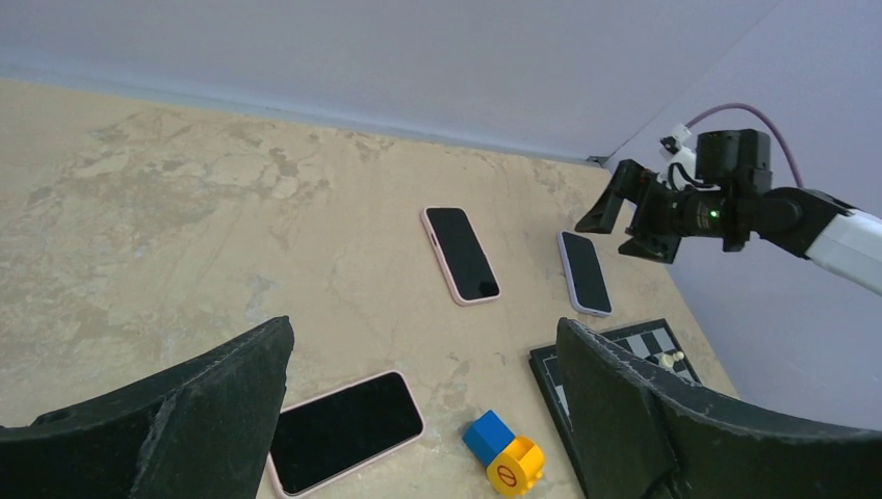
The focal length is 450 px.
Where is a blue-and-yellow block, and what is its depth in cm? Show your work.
Location: (507, 452)
Opposite edges: (485, 471), (521, 436)
Apparent size = √((521 - 485)² + (471 - 436)²) = 50 px
Physical size ≈ 5.1 cm
Distance from the camera = focal length · physical size / apparent size = 450 · 5.1 / 50 = 45.9 cm
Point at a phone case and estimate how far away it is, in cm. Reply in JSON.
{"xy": [374, 376], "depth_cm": 45.7}
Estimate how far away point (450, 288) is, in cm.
57.8
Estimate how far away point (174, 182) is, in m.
0.48
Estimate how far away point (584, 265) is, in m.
0.73
